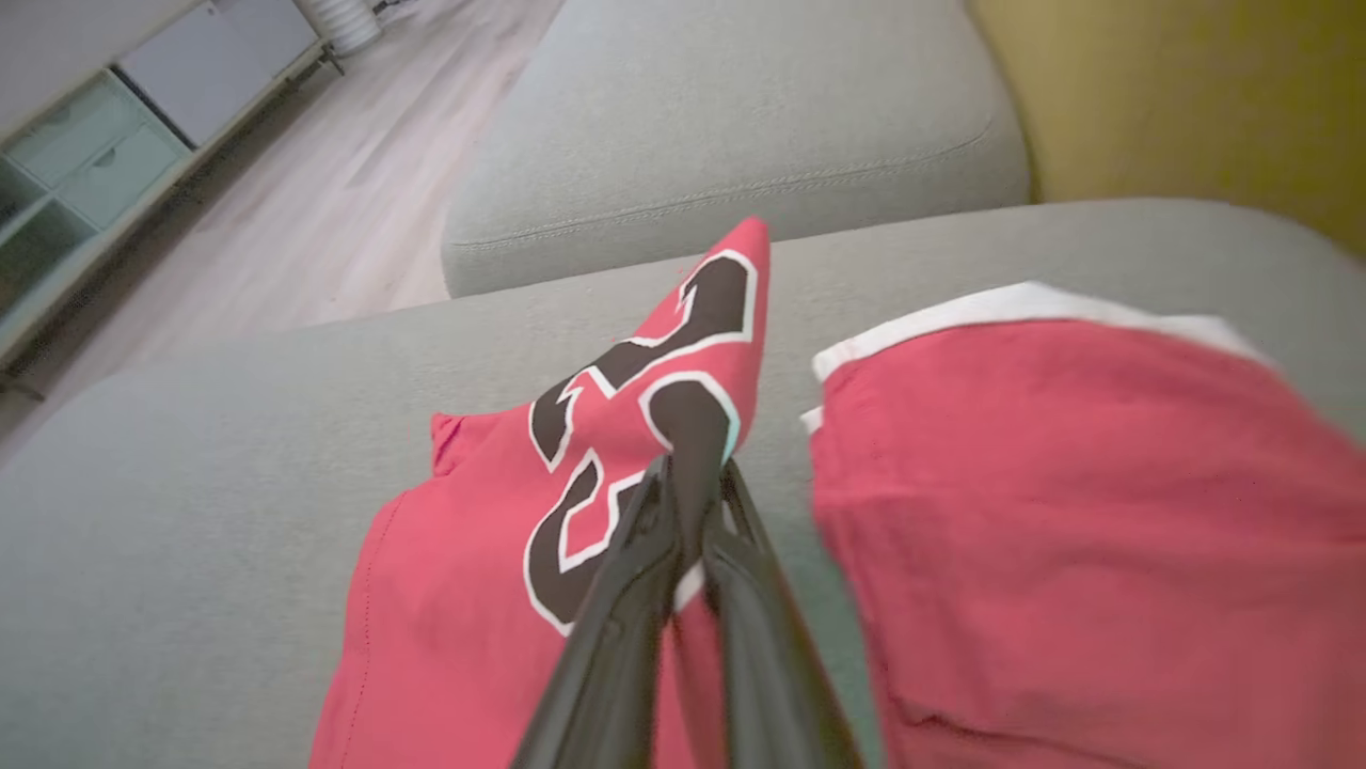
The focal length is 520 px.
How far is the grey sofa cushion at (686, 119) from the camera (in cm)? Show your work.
Actual span: about 49.7 cm
Opposite edges: (474, 154), (992, 69)
Apparent span = sqrt((992 - 474)^2 + (154 - 69)^2) = 525 px
Distance = focal length * actual span / apparent span = 520 * 49.7 / 525 = 49.2 cm
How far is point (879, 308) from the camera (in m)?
0.266
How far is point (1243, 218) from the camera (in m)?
0.264
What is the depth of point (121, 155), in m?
1.587
